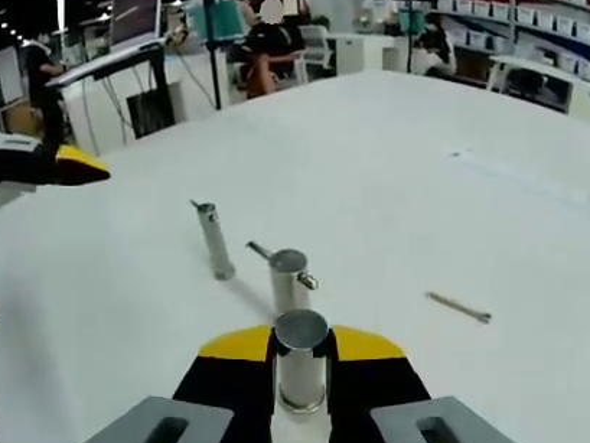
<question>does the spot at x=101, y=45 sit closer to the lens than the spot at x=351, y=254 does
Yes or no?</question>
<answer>no</answer>
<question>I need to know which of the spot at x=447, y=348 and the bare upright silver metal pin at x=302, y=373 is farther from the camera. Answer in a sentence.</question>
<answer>Of the spot at x=447, y=348 and the bare upright silver metal pin at x=302, y=373, the one sitting further away is the spot at x=447, y=348.</answer>
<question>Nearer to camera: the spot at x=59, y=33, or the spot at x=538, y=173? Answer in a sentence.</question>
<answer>Between the spot at x=59, y=33 and the spot at x=538, y=173, the lens is nearest to the spot at x=538, y=173.</answer>
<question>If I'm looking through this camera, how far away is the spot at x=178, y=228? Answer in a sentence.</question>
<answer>The spot at x=178, y=228 appears at a camera distance of 11.3 inches.</answer>
